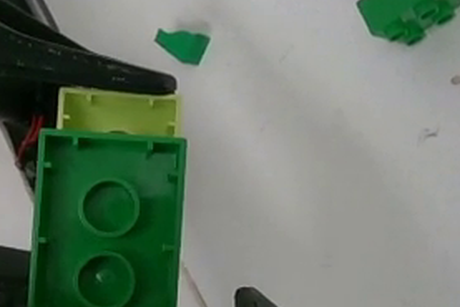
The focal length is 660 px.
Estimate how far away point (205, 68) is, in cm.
42.1
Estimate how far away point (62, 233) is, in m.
0.141
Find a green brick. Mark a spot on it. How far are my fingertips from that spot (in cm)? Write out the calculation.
Where the fingertips would meet: pixel (124, 303), depth: about 14.9 cm
Green brick: pixel (108, 196), depth: about 14.1 cm
Forward = object depth - fingertip depth = 14.1 - 14.9 = -0.8 cm
Right of the fingertips: about -0.3 cm
Down from the fingertips: about -2.4 cm
Total distance = sqrt(forward^2 + right^2 + down^2) = sqrt((-0.8)^2 + (-0.3)^2 + (-2.4)^2) = 2.5 cm
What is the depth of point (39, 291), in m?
0.139
